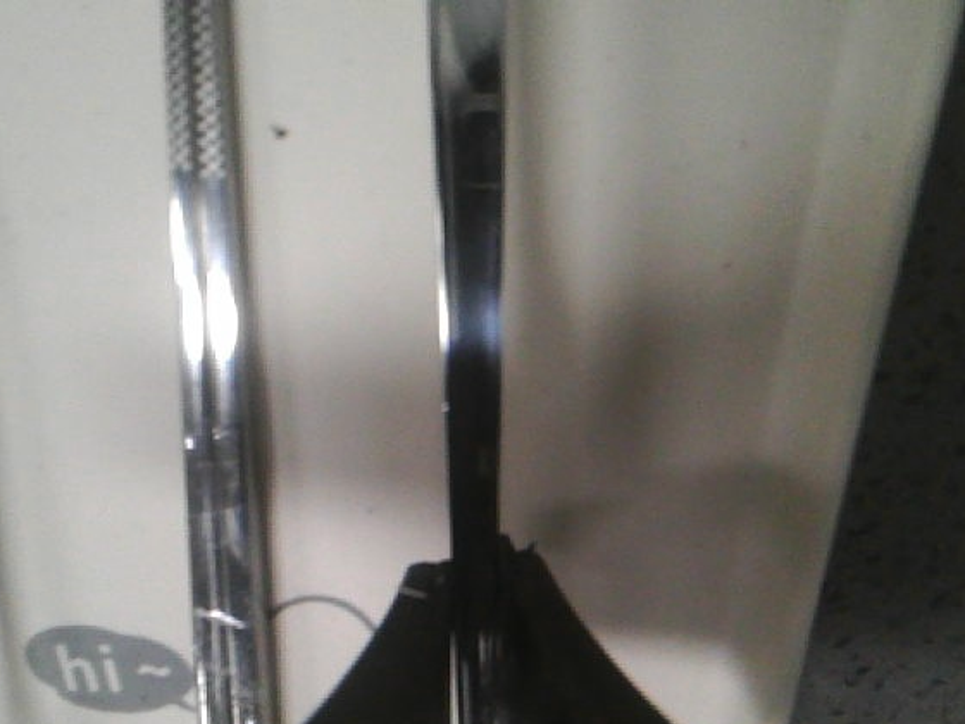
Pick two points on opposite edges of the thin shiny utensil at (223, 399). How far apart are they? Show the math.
Actual size ~ 1.1 cm
Edges: (183, 401), (250, 398)
Size in the image = sqrt((250 - 183)**2 + (401 - 398)**2) = 67 px
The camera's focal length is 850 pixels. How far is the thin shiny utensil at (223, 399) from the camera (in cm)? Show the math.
Depth = focal length * actual size / size in the image = 850 * 1.1 / 67 = 14.0 cm
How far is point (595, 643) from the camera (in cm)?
8.9
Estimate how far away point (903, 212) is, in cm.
11.2
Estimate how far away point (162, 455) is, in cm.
13.9
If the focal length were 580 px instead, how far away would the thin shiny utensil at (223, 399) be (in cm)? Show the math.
Depth = focal length * actual size / size in the image = 580 * 1.1 / 67 = 9.5 cm
